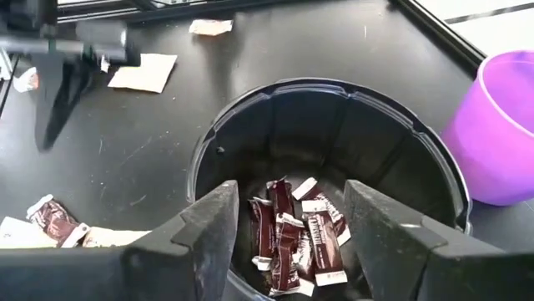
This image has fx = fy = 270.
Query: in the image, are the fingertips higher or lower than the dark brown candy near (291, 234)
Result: higher
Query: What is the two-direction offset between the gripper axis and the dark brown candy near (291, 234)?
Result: right by 1.4cm, then down by 11.1cm
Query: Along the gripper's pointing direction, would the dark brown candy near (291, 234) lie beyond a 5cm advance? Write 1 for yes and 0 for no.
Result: 1
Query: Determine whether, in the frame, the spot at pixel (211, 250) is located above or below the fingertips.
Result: below
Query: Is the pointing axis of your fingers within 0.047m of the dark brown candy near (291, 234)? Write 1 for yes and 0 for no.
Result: 0
